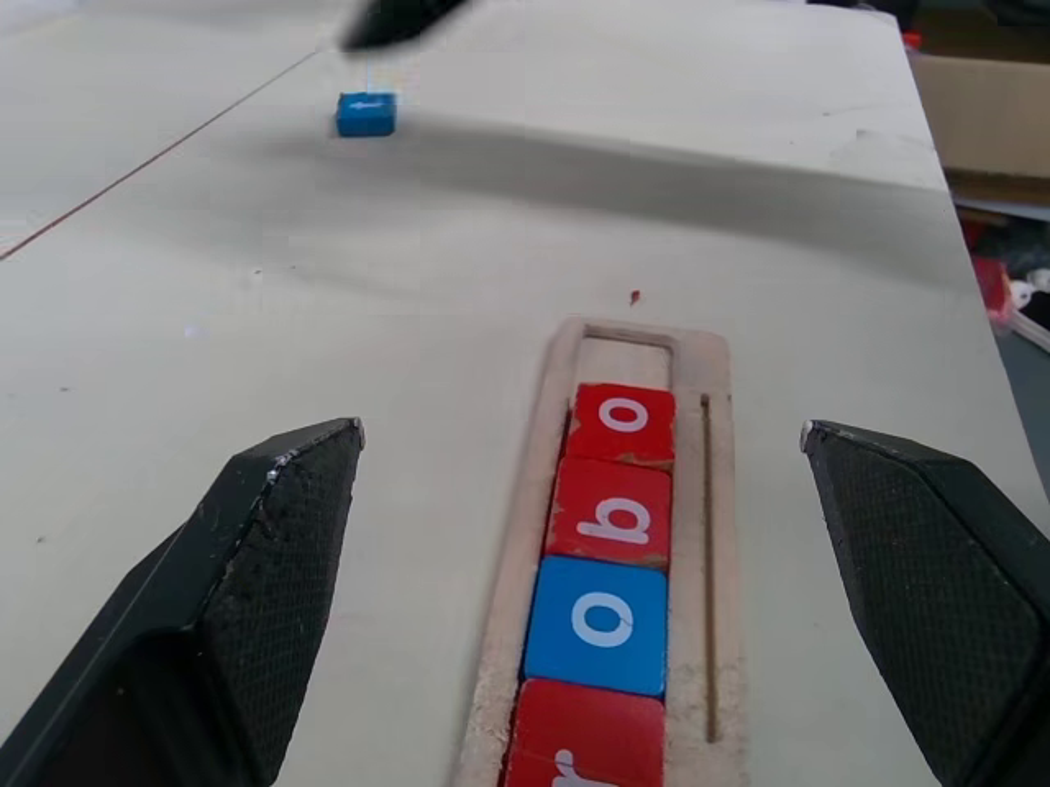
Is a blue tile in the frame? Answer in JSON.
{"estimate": true}

